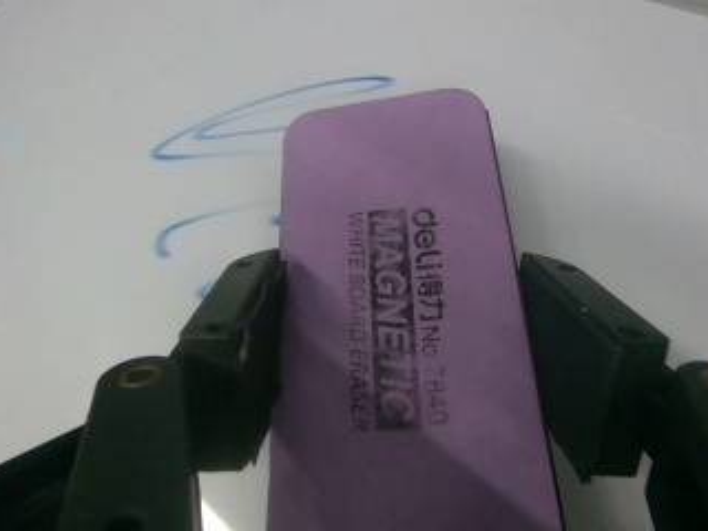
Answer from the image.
### what depth is the purple magnetic whiteboard eraser at column 414, row 332 at
I need it in millimeters.
83

### what depth is the surface at column 525, row 465 at
I need it in millimeters.
74

### what depth is the surface at column 558, row 74 at
I need it in millimeters.
149

### what depth is the surface at column 169, row 89 at
I need it in millimeters.
180

### what depth is the surface at column 315, row 328 at
I need it in millimeters.
87

### what depth is the surface at column 299, row 162 at
I need it in millimeters.
101

